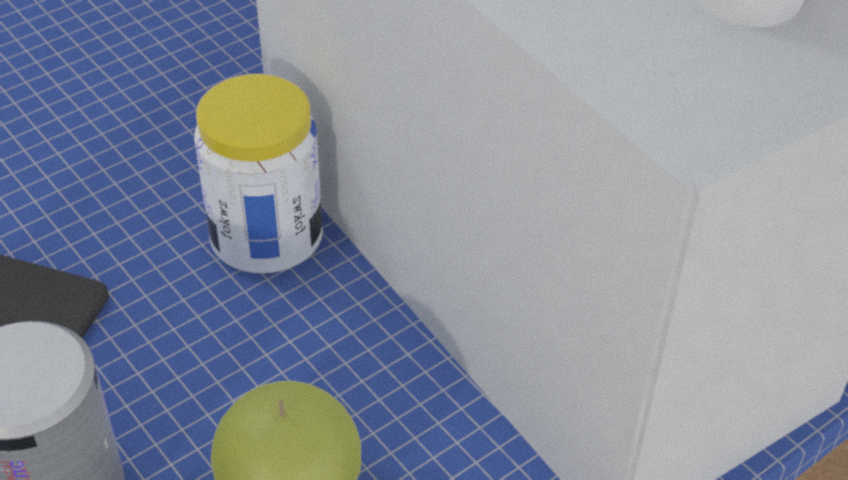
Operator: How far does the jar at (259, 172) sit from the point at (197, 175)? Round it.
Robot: 15 cm
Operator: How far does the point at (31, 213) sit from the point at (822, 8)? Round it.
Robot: 53 cm
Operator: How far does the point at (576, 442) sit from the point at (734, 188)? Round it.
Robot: 21 cm
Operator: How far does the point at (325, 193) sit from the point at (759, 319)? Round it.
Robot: 34 cm
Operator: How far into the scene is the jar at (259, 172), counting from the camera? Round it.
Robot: 77 cm
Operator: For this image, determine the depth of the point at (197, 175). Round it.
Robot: 91 cm
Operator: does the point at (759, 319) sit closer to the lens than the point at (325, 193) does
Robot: yep
